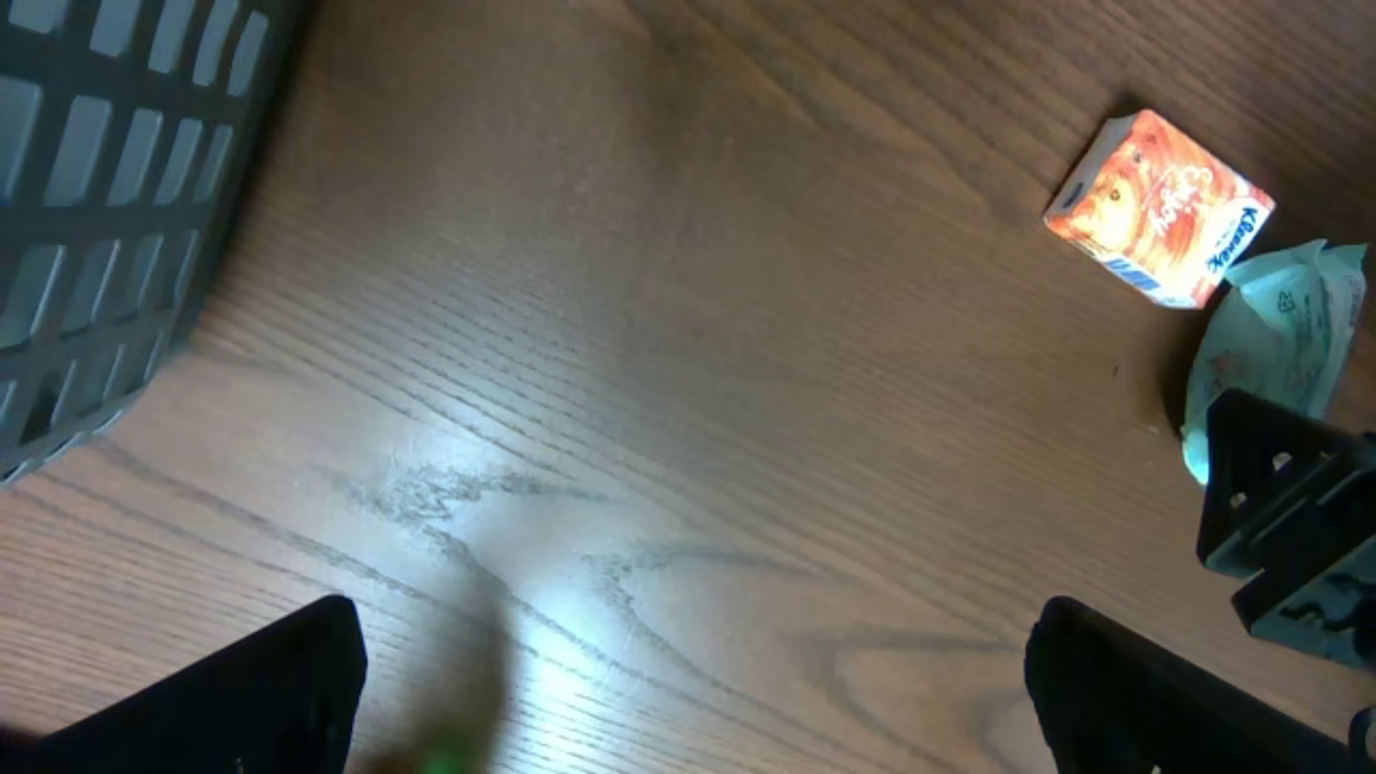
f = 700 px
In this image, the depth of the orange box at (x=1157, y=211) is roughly 11 in.
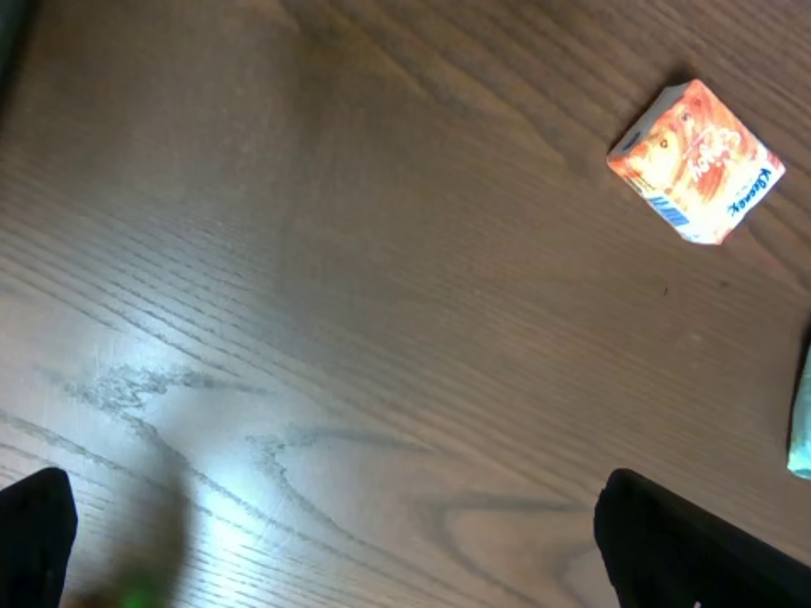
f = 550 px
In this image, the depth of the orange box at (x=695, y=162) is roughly 11 in.
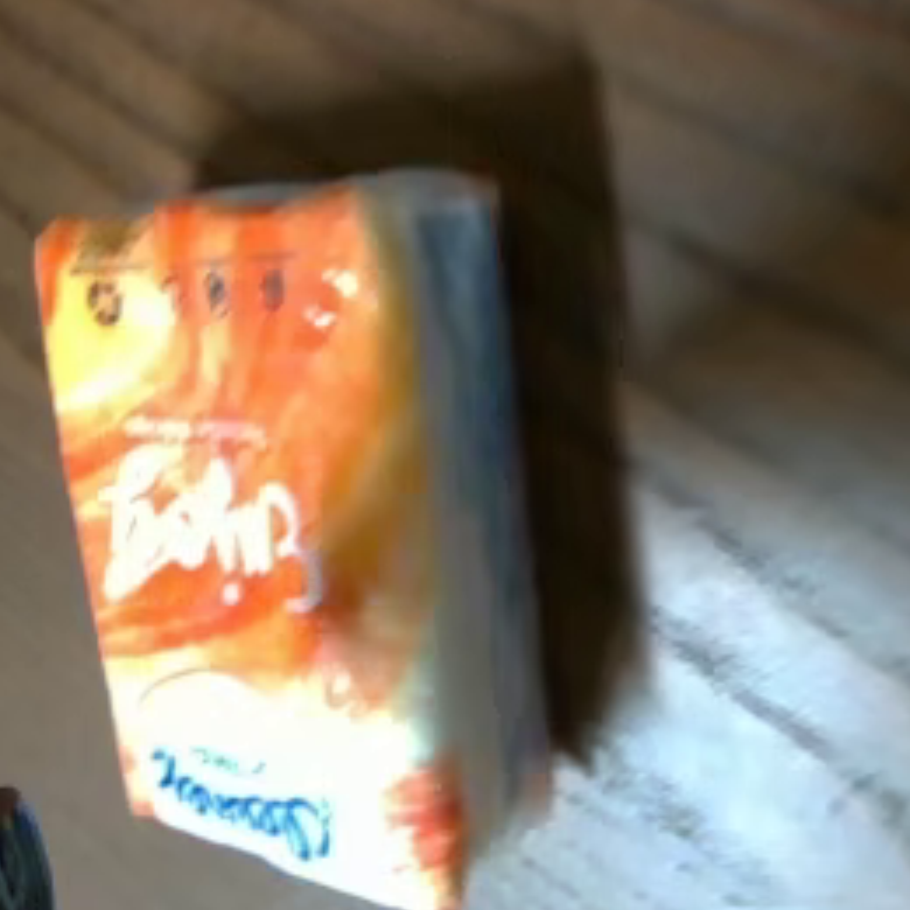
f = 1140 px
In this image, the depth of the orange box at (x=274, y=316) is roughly 4 in.
